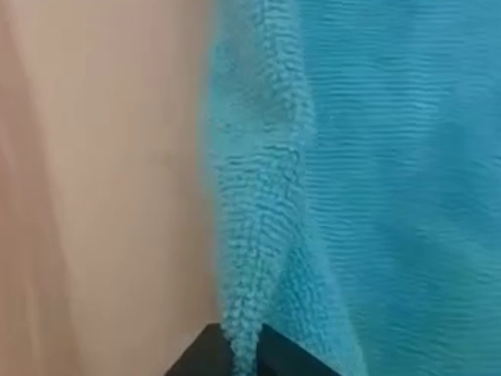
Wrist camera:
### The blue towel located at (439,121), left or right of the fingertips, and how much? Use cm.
To be in line with the blue towel, the fingertips should slide 7.2 centimetres right.

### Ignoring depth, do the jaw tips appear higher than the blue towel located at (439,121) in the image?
No.

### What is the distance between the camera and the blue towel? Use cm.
The blue towel sits 15.9 centimetres from the camera.

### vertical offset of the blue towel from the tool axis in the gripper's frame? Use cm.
Looking through the wrist camera, the vertical separation between the gripper's forward line and the blue towel is 4.1 centimetres up.

